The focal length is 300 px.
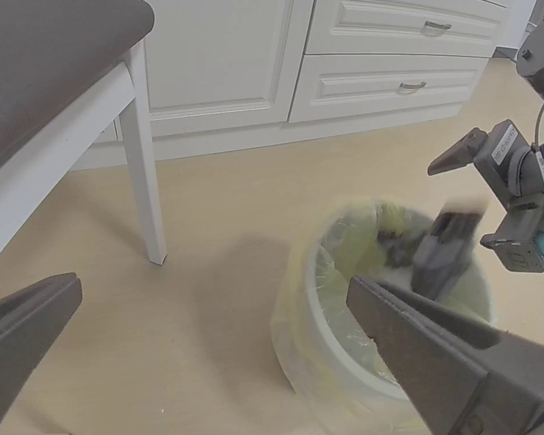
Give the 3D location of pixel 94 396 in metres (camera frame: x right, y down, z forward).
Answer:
(-0.239, 0.278, 0.373)

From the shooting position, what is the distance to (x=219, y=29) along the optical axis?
0.448m

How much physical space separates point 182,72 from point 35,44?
1.354 ft

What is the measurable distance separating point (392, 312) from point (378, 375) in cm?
22.1

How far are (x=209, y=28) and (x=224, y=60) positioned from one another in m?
0.075

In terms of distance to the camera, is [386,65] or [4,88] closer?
[4,88]

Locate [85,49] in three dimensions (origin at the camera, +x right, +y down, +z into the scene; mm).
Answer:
(-106, -92, 130)

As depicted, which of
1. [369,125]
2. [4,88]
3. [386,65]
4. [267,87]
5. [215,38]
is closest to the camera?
[4,88]

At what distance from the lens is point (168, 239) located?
0.554 m

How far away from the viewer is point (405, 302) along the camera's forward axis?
3.23 inches

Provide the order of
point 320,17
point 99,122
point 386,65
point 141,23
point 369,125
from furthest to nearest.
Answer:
point 369,125, point 386,65, point 320,17, point 99,122, point 141,23

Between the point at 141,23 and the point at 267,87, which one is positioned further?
the point at 267,87

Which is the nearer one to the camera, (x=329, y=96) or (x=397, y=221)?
(x=397, y=221)

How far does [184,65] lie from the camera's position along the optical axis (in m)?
0.480

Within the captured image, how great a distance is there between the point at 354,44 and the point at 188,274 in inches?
23.15

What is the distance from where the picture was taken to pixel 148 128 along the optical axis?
0.983 ft

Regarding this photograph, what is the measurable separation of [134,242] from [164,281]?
0.099 meters

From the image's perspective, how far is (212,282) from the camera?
52.4 cm

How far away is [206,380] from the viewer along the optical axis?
16.97 inches

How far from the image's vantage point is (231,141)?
2.294 feet

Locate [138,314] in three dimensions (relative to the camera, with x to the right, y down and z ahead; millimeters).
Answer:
(-208, 167, 461)

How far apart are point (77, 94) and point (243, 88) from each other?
1.592ft

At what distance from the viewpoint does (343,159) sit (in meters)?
0.789
